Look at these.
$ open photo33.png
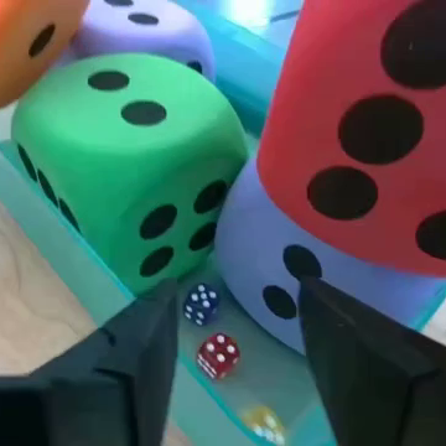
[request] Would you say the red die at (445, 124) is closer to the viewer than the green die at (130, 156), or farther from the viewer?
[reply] closer
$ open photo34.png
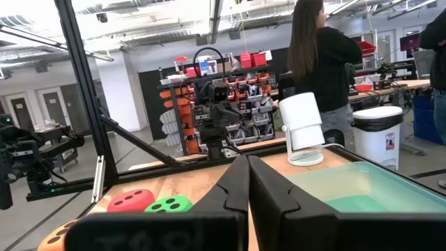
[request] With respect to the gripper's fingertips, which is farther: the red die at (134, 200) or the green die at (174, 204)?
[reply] red die
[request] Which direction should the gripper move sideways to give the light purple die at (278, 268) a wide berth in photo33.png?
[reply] left
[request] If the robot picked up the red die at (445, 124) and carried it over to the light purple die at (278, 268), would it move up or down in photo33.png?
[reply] down
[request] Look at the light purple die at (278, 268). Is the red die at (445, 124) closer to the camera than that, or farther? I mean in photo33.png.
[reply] closer
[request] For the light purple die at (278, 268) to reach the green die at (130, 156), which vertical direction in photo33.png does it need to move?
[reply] up
